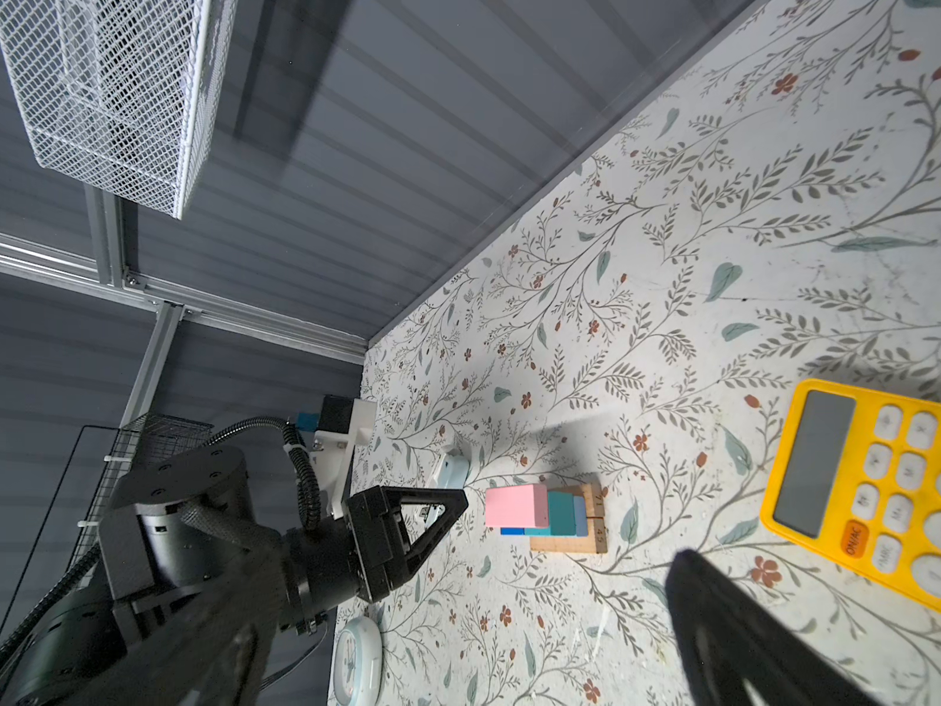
> Left or right: which way does the pink block at x=516, y=506 travel to reach the yellow calculator in this shot?
right
> What is the depth of the pink block at x=516, y=506 relative to the yellow calculator, as seen from the camera: farther or closer?
farther
